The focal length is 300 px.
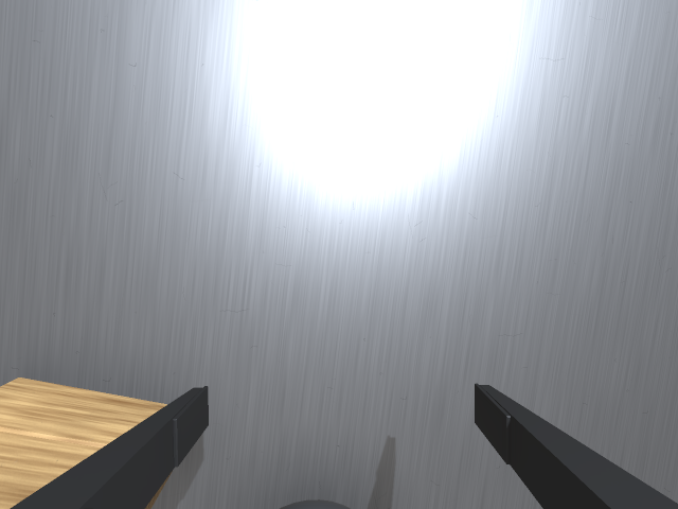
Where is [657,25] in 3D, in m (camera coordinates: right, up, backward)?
(0.212, 0.152, -0.201)

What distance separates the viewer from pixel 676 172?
0.209 metres

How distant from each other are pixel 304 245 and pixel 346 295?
41 millimetres

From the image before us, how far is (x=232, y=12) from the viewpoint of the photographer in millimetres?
173

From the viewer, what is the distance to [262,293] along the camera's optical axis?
185mm

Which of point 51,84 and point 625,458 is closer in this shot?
point 51,84

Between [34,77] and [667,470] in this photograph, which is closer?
[34,77]

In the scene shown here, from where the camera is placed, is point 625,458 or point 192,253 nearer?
point 192,253

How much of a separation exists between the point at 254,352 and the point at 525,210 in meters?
0.198

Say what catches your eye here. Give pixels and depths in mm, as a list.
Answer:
- block [57, 432]: 142 mm

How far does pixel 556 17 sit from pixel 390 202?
0.160 meters

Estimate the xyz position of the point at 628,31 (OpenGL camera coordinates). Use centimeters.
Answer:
(19.1, 14.7, -19.9)

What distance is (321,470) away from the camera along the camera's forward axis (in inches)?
7.70

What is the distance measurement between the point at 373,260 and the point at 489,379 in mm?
115

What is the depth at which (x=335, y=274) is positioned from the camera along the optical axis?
0.619 feet

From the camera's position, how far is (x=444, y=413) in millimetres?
202

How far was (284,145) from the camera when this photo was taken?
7.11 inches

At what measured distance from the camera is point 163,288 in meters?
0.178
